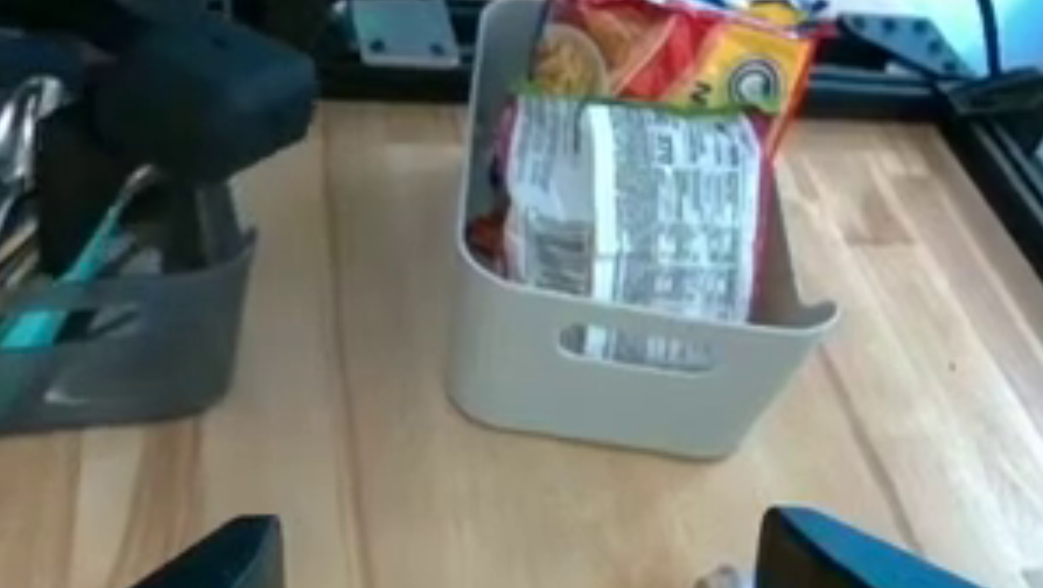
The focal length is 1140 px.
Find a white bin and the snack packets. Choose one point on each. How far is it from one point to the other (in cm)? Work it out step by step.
White bin: at (638, 358), depth ≈ 40.5 cm
Snack packets: at (638, 159), depth ≈ 42.7 cm
Gap in the image plane ≈ 7.5 cm
Depth gap = 42.7 − 40.5 = 2.2 cm
Distance = √(gap in the image plane² + depth gap²) = √(7.5² + 2.2²) = 7.8 cm
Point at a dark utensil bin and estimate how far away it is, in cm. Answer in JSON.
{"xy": [131, 334], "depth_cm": 38.1}
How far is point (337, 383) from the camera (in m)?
0.45
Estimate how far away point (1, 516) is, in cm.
38.8
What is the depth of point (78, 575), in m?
0.38
